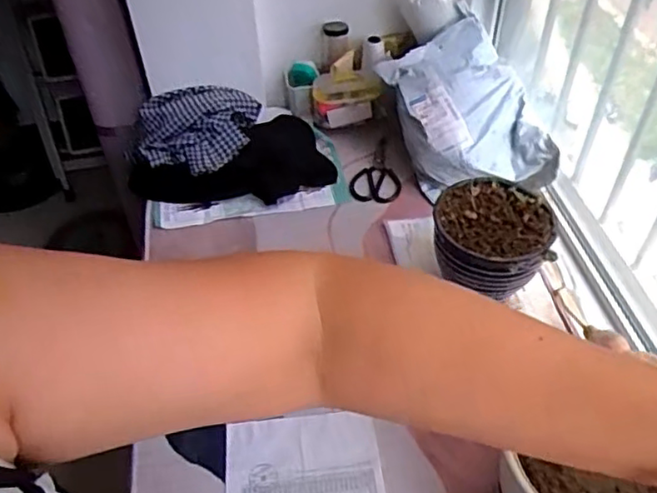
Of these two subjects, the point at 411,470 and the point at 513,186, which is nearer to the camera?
the point at 411,470

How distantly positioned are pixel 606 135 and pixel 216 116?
74.8 cm

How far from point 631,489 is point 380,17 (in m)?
1.020

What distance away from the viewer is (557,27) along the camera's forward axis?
1235 millimetres

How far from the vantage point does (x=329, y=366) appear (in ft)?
1.015

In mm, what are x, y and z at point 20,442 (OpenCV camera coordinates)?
(-123, 78, 247)

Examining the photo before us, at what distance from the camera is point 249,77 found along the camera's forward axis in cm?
138.9

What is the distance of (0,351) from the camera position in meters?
0.230

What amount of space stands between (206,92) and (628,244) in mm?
874

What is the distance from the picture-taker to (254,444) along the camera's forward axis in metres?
0.860

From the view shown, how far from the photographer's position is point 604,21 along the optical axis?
3.601 feet

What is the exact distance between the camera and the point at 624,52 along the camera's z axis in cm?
101.9

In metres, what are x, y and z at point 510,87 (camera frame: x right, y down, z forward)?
(0.353, -0.308, 1.206)

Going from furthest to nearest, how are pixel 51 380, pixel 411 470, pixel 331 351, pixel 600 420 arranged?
1. pixel 411 470
2. pixel 331 351
3. pixel 600 420
4. pixel 51 380

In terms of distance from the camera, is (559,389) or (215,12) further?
(215,12)

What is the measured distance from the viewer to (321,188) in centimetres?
122.4

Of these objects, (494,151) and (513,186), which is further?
(494,151)

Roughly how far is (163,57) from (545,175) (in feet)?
2.776

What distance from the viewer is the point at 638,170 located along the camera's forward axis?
1.076 metres

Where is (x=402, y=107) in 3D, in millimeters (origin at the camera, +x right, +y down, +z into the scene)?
(138, -259, 1157)

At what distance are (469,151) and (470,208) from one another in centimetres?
22.9

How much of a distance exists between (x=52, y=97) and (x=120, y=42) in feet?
2.572

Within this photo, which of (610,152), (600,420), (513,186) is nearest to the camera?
(600,420)
